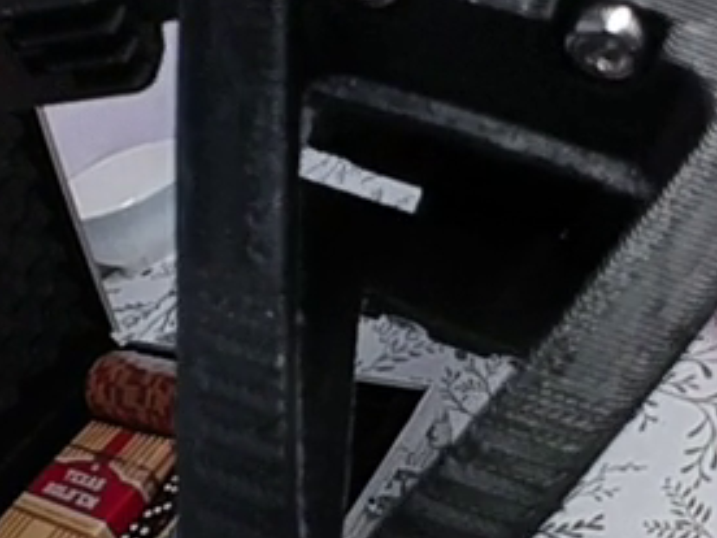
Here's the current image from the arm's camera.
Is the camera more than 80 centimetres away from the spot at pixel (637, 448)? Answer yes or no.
no
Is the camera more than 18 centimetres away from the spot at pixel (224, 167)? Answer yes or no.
no
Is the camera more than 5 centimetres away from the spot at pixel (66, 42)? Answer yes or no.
yes
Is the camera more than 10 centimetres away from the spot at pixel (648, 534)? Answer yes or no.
yes
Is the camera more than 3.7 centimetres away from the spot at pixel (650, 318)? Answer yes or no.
yes
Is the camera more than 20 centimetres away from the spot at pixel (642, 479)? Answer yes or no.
yes
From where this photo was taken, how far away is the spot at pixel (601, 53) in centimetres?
The depth is 7.0 centimetres.
